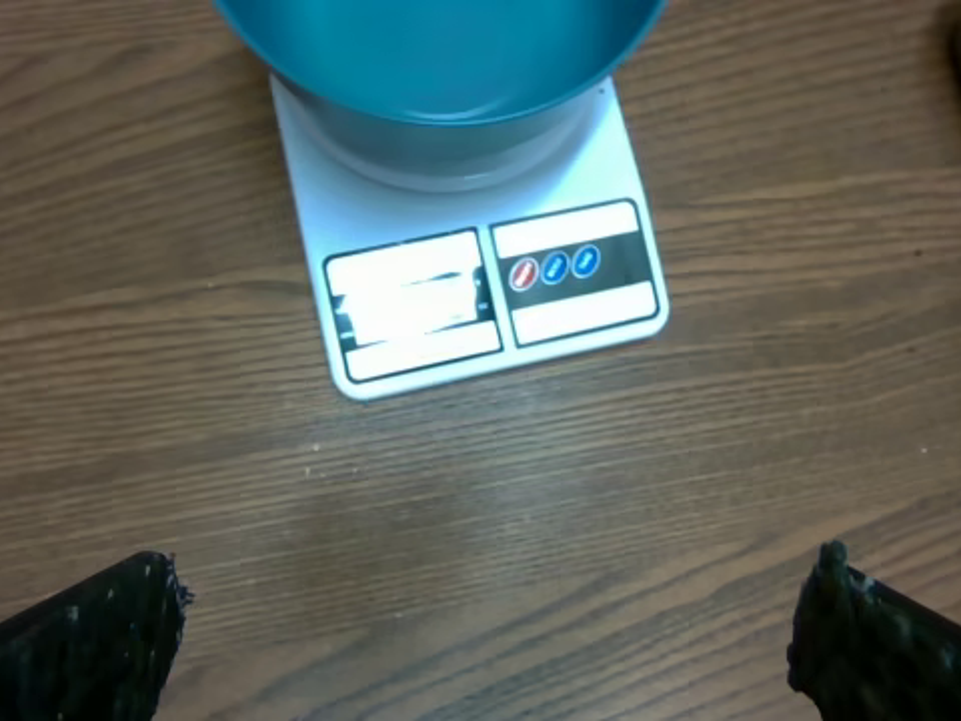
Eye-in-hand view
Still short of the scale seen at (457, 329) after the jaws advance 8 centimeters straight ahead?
yep
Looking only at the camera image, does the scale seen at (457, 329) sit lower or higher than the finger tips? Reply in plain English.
In the camera image, the scale seen at (457, 329) appears higher than the finger tips.
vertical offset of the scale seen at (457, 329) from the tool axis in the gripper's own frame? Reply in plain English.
Move 3.9 centimeters down.
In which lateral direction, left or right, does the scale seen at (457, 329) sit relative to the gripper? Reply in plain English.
Confirmed: left.
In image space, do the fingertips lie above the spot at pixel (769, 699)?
Yep.
